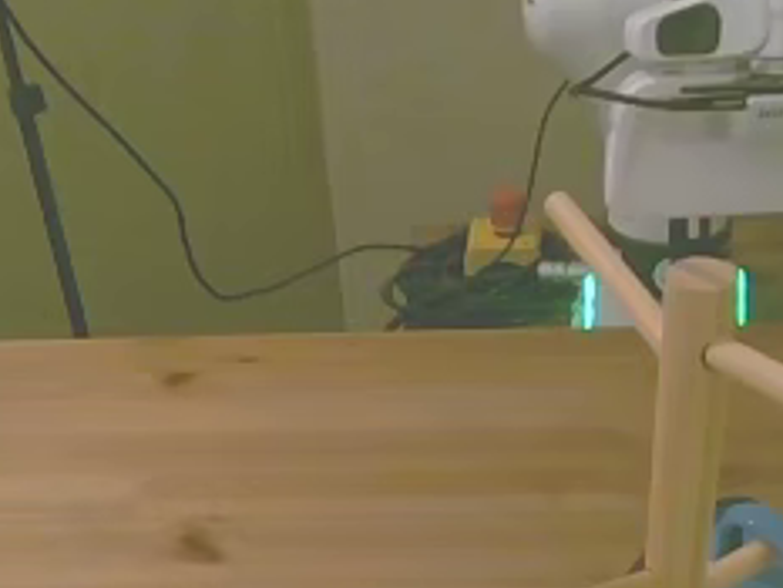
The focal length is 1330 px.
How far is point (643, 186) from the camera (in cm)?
67.9
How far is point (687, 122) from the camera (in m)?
0.67
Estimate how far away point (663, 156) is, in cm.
67.4
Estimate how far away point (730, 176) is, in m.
0.68
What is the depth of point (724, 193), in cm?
67.8
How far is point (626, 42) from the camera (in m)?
0.65
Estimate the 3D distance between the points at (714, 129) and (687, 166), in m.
0.02
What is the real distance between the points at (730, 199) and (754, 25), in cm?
8.9
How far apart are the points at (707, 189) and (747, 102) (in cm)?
4.7
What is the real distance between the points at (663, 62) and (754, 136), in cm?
6.2
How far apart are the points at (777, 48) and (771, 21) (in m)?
0.01
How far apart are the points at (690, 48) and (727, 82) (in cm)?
2.5
